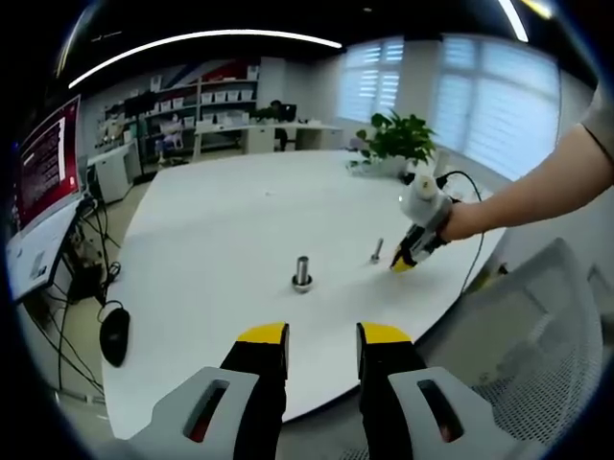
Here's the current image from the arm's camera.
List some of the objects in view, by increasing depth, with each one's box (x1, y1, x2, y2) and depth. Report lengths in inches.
1. silver metal bolt: [292, 256, 313, 293]; 13.2 in
2. white desk: [103, 151, 479, 438]; 15.6 in
3. green potted plant: [348, 111, 436, 176]; 33.3 in
4. white desk: [193, 122, 342, 159]; 101.5 in
5. white storage bin: [201, 92, 213, 104]; 133.7 in
6. white storage bin: [247, 65, 259, 80]; 140.4 in

